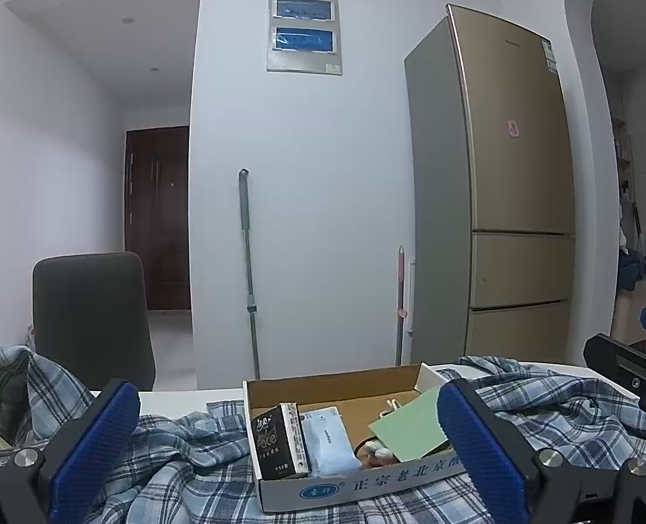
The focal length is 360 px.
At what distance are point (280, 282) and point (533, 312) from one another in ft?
3.276

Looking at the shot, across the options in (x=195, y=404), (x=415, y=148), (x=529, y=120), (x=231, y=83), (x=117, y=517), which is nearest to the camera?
(x=117, y=517)

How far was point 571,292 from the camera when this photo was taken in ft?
3.854

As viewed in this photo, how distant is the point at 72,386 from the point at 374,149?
1.448m

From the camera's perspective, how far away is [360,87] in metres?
1.457

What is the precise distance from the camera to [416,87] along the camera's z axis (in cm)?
138.2

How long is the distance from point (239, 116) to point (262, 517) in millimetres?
1435

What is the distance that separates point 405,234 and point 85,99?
297.1cm

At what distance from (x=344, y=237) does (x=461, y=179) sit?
55.9cm

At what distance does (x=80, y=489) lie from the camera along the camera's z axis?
60mm

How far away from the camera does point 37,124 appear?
69.54 inches

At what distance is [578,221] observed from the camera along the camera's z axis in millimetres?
1335

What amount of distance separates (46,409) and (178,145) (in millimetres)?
4077

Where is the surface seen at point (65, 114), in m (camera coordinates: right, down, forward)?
(-2.024, -1.228, 2.153)

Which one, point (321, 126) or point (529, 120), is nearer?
point (529, 120)

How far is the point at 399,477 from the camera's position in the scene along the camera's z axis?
0.260 m

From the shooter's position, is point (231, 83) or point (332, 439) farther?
point (231, 83)

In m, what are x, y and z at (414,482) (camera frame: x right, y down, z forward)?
(0.085, 0.193, 0.267)

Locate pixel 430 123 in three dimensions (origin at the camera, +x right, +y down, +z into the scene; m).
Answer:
(0.433, -0.547, 1.300)

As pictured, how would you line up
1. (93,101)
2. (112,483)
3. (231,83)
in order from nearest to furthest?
(112,483) < (231,83) < (93,101)

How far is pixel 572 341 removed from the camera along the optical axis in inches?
53.95

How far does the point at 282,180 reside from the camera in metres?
1.430

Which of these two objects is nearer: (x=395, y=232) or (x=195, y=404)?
(x=195, y=404)
